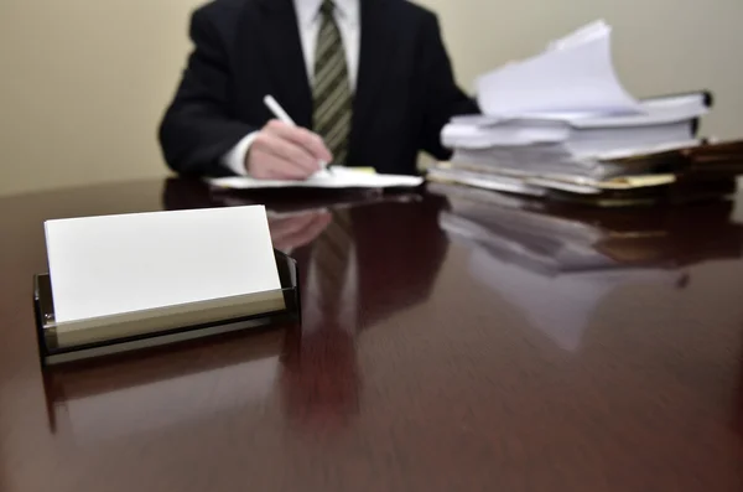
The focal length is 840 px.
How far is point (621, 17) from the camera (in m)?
1.666
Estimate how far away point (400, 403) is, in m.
0.471
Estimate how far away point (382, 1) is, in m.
1.718
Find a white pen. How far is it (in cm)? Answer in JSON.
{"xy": [282, 117], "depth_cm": 117.3}
